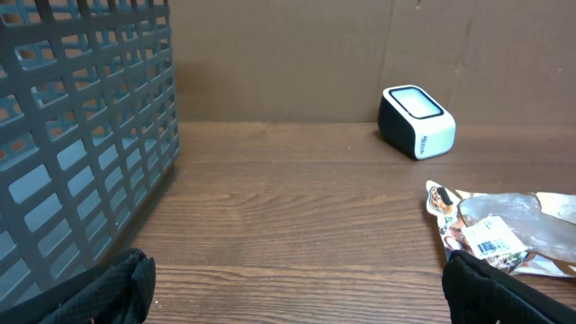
Should the jaws be shifted right to match up with the packet at pixel (513, 229)? Write 1 for yes and 0 for no. -> 1
How far should the end effector advance along its axis to be level with the packet at pixel (513, 229), in cm? Roughly is fine. -> 16 centimetres
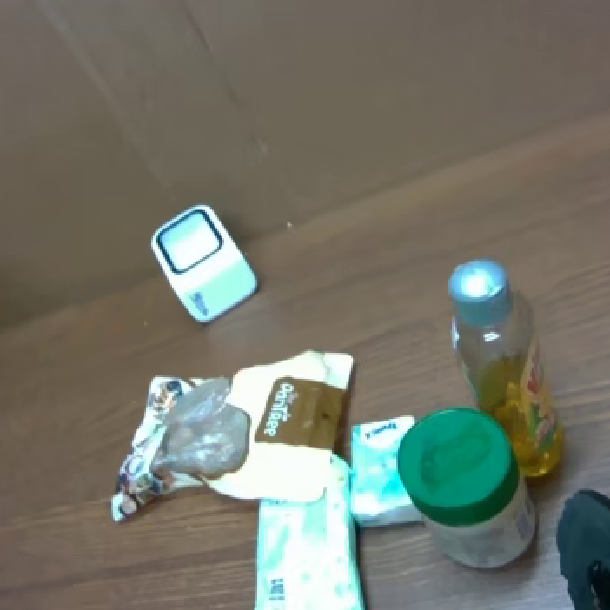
Should the jaws be shifted right to match up with the packet at pixel (235, 433)? Write 1 for yes and 0 for no. -> 0
How far should the end effector advance along its axis to be level with the packet at pixel (235, 433), in cm? Roughly is fine. -> 32 centimetres
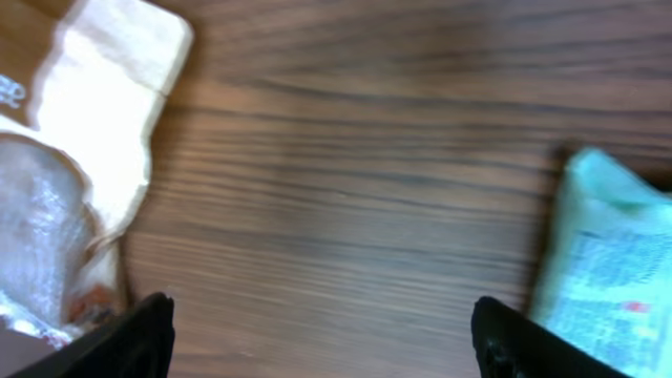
Should the jaws be shifted right to match up with the thin green packet at pixel (603, 293)? Write 1 for yes and 0 for no. -> 1
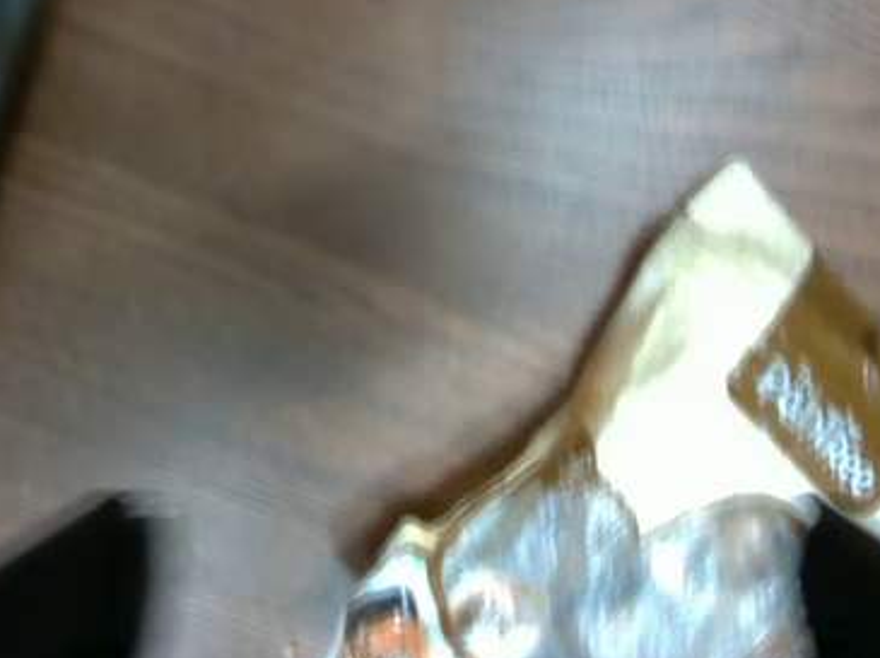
Should the jaws be shifted right to match up with the packet at pixel (601, 579)? Write 1 for yes and 0 for no. -> 1
